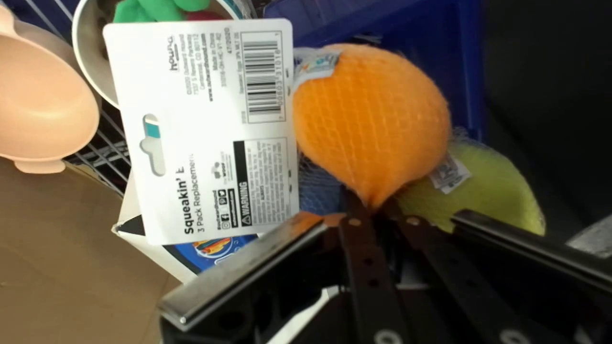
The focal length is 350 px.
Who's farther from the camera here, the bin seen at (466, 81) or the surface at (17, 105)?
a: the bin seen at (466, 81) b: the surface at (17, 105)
b
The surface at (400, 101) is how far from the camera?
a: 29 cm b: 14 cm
b
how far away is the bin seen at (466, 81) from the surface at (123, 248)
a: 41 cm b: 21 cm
a
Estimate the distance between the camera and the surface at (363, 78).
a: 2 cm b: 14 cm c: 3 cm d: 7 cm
b
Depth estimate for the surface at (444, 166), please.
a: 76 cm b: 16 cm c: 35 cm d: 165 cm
b
